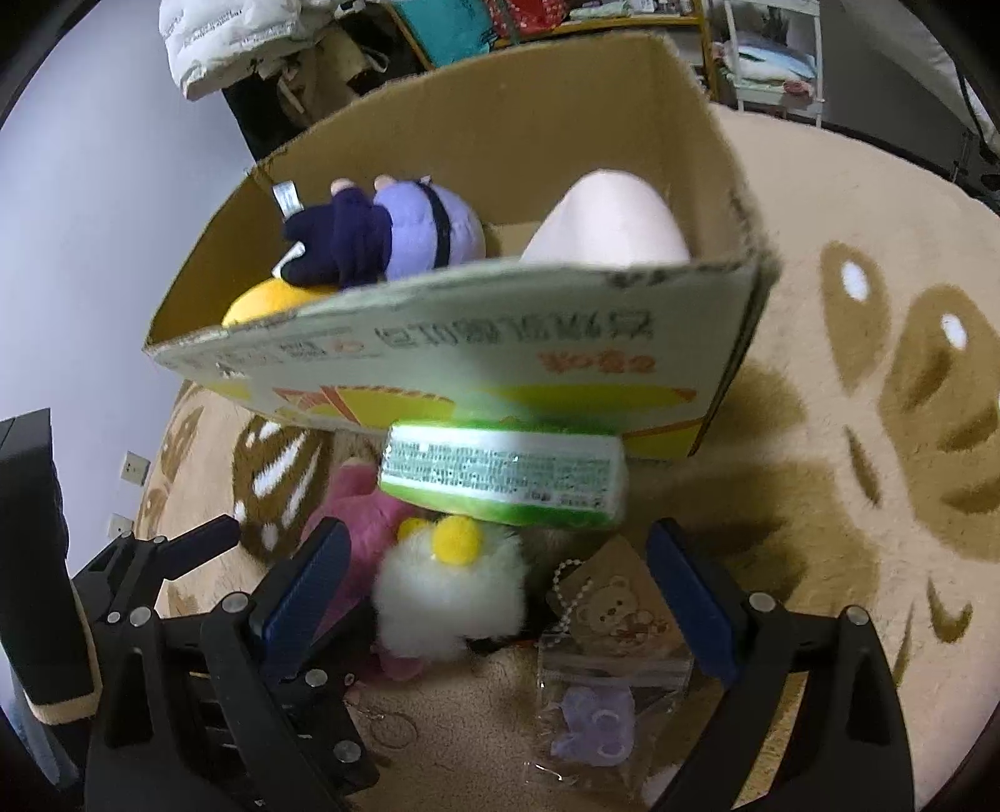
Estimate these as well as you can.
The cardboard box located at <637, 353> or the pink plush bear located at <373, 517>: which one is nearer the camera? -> The cardboard box.
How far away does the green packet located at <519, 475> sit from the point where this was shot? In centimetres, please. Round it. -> Roughly 11 centimetres.
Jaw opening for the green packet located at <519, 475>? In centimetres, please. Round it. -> Roughly 3 centimetres.
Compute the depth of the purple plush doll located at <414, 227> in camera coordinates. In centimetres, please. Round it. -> Roughly 16 centimetres.
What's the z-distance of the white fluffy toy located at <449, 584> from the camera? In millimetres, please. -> Roughly 108 millimetres.
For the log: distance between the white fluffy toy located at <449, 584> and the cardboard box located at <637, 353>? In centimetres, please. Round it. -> Roughly 8 centimetres.
